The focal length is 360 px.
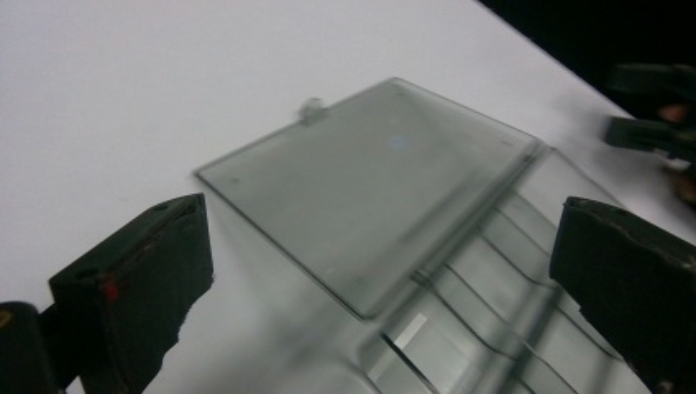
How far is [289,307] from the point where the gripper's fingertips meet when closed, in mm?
84

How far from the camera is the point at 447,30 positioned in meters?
0.379

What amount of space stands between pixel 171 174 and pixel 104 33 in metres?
0.126

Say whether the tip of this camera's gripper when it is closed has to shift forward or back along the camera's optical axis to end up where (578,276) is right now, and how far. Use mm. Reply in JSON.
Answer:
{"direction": "back", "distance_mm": 30}

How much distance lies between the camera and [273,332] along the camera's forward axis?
6.47 inches

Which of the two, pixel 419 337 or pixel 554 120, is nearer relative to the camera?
pixel 419 337

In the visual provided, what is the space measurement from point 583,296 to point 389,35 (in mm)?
315

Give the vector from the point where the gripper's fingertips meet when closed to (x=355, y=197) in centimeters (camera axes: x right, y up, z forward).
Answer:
(-0.5, 0.7, 10.8)

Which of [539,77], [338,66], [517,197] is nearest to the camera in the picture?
[517,197]

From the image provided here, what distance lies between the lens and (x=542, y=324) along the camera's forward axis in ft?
0.681

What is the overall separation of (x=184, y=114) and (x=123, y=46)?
0.071m

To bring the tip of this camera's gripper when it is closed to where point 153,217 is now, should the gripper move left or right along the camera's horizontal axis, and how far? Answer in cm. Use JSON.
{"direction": "left", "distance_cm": 5.1}

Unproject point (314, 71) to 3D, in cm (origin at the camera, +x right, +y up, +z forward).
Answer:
(-2.6, 9.8, 27.8)

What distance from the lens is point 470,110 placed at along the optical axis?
12.16 inches

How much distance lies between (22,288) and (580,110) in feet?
1.491

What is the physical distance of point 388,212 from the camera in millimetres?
222

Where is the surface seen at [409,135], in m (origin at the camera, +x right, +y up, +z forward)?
(0.046, 0.047, 0.268)

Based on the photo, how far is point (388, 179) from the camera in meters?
0.237

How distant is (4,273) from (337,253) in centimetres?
14.6

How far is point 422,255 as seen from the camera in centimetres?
21.1

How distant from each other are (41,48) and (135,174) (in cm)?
11.1

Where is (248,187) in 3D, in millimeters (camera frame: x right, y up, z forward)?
(-57, 5, 204)

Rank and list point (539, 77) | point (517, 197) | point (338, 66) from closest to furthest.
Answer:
point (517, 197), point (338, 66), point (539, 77)

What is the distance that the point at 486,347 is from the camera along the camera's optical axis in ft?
0.622

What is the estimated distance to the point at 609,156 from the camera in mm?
335

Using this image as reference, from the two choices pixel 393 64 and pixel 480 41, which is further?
pixel 480 41

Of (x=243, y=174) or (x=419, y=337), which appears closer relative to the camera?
(x=419, y=337)
